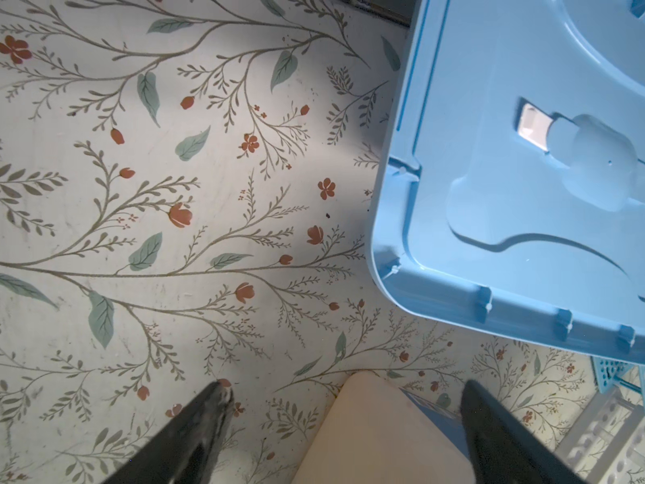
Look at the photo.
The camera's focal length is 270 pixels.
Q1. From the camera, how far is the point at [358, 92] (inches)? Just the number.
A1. 9.4

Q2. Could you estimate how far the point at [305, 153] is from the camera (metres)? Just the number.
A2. 0.234

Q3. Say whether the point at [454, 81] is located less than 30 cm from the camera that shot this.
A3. Yes

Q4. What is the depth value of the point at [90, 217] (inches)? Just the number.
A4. 8.0

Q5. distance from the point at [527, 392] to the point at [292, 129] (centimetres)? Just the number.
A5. 41.3

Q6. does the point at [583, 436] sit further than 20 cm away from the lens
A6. Yes

